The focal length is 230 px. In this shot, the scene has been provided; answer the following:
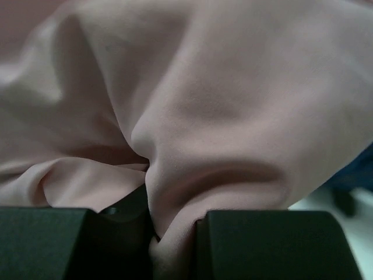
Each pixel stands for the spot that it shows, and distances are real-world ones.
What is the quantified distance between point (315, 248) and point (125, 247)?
36 mm

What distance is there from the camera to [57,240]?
3.0cm

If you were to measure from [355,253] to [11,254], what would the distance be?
2.207 ft

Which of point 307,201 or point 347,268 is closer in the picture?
point 347,268

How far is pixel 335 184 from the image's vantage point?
20.59 inches

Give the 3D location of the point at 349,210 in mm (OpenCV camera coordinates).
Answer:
(405, 167, 560)

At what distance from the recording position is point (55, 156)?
144 mm

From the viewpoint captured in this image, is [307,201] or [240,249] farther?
[307,201]

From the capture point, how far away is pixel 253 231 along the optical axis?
0.031 metres

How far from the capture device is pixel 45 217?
32 millimetres

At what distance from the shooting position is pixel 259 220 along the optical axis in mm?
32

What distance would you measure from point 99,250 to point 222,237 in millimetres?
19

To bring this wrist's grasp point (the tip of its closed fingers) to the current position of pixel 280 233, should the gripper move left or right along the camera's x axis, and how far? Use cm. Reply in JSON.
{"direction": "right", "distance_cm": 1.9}

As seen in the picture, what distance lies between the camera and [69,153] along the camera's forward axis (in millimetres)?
145

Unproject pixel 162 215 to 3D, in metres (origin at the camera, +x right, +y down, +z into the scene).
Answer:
(-0.008, 0.025, 0.080)

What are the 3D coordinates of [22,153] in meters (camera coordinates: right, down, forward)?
(-0.104, 0.006, 0.143)

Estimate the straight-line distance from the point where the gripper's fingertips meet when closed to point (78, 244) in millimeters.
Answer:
120

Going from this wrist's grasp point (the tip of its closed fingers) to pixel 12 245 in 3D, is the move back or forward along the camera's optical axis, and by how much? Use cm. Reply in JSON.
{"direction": "back", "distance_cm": 11.9}

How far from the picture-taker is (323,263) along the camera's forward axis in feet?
0.094

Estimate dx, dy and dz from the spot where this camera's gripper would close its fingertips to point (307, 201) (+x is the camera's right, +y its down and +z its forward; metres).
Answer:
(0.344, 0.145, 0.483)

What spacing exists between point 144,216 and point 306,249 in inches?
1.95

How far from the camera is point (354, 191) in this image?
0.509m

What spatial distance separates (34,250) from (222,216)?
1.00 inches
